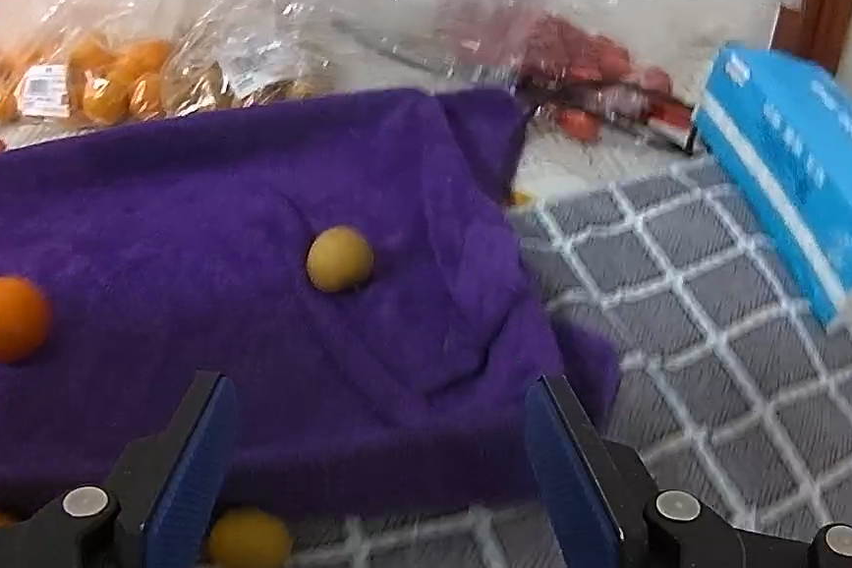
Tell me if the small yellow fruit would slide into a 1 cm opening without touching the sides.
A. No
B. Yes
A
Which lies at a shorter distance from the camera: the blue tissue pack or the checked grey cloth?
A. the blue tissue pack
B. the checked grey cloth
B
depth from camera for the small yellow fruit
A. 24.8 cm
B. 52.3 cm
A
